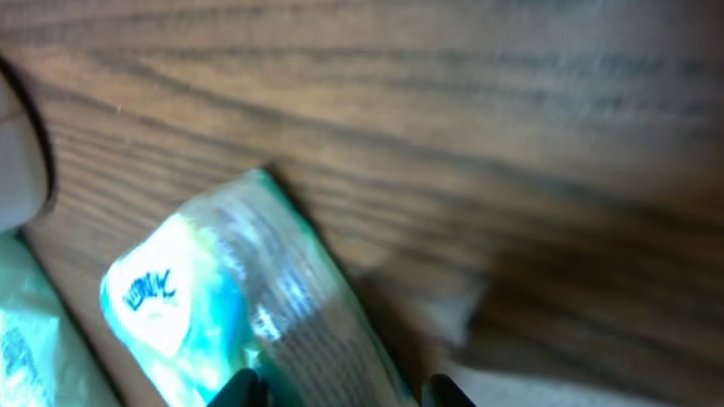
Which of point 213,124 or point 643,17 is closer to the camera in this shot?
point 643,17

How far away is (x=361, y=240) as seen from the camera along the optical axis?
4.08 inches

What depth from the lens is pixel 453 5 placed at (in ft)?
0.25

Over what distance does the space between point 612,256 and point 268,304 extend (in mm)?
62

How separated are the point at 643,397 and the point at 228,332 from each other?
0.249 feet

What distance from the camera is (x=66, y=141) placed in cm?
15.1

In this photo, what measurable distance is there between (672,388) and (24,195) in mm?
181

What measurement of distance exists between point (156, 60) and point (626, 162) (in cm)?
10.3

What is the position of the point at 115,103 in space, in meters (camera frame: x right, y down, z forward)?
(-0.067, -0.027, 0.131)

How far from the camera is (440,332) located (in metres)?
0.10

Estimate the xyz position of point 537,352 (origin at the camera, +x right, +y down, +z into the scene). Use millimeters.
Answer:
(33, 28, 91)

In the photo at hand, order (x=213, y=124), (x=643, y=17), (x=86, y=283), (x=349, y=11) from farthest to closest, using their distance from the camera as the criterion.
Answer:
1. (x=86, y=283)
2. (x=213, y=124)
3. (x=349, y=11)
4. (x=643, y=17)

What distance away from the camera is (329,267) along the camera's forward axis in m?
0.10

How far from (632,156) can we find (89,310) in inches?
7.64

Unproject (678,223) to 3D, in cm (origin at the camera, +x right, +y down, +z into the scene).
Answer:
(4.7, 0.3, 7.1)

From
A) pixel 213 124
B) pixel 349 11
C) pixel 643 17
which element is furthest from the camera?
pixel 213 124

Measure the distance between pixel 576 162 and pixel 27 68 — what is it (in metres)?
0.16

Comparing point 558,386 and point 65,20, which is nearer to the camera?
point 558,386

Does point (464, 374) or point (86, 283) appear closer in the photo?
point (464, 374)

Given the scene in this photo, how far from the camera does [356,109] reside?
93mm

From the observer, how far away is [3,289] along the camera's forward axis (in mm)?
182

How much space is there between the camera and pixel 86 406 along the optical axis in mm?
190

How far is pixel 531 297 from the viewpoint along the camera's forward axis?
88mm
